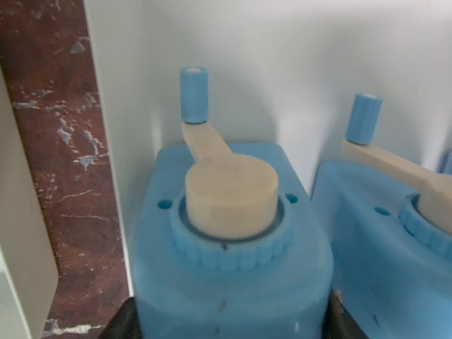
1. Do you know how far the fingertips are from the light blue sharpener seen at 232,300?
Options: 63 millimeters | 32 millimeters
32 millimeters
